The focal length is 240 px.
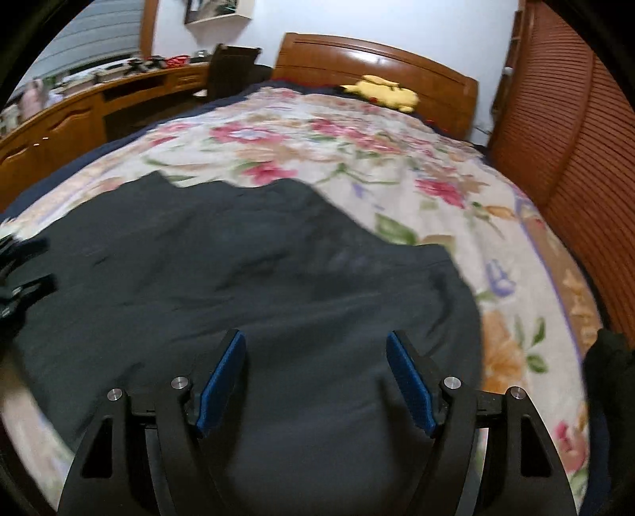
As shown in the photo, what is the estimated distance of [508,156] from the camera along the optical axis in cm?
89.1

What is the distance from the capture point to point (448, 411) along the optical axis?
0.197 feet

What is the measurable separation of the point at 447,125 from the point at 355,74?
26.72 inches

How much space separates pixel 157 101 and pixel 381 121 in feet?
4.26

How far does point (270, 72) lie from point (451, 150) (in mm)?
1349

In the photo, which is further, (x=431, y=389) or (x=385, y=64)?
(x=385, y=64)

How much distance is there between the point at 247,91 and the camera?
3.706 ft

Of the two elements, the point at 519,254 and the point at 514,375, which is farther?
the point at 519,254

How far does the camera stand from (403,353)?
0.09 meters

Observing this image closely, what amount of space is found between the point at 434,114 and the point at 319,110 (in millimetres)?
820

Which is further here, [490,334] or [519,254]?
[519,254]

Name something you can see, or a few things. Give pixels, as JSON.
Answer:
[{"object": "wooden desk", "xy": [79, 115]}]

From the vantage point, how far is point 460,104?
1162mm

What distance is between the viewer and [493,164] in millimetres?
985

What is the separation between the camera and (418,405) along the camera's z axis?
7.0cm

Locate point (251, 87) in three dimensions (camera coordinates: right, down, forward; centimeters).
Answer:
(-38.8, -108.5, 117.6)

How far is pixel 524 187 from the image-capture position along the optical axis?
0.75 metres

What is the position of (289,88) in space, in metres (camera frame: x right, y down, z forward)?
(-0.158, -1.099, 1.233)
